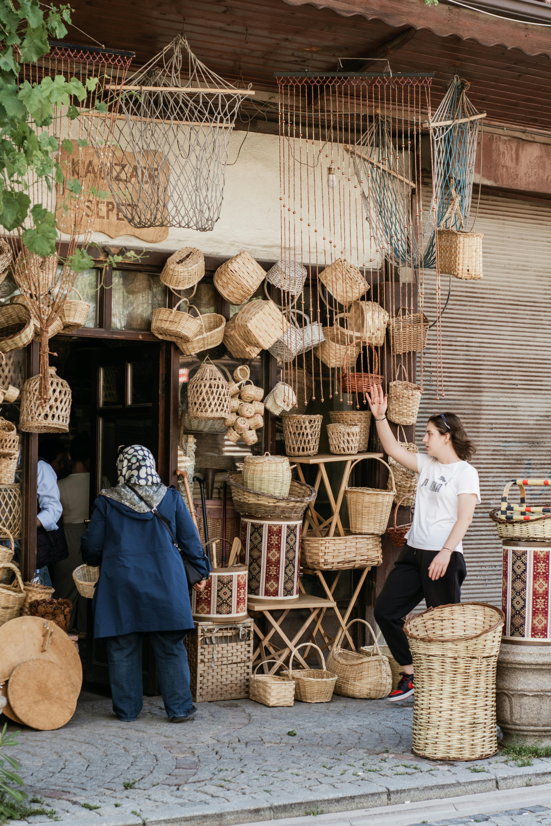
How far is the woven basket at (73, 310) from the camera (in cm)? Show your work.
Edges: (78, 291), (63, 332)
Physical size ≈ 28.4 cm
Size in pixels = sqrt((78 - 63)^2 + (332 - 291)^2) = 44 px
Focal length ≈ 940 px
Depth = focal length * physical size / size in pixels = 940 * 28.4 / 44 = 606.7 cm
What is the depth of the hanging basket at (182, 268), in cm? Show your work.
Edges: (161, 272), (204, 272)
Physical size ≈ 30.4 cm
Size in pixels = 204 - 161 = 43 px
Depth = focal length * physical size / size in pixels = 940 * 30.4 / 43 = 664.6 cm
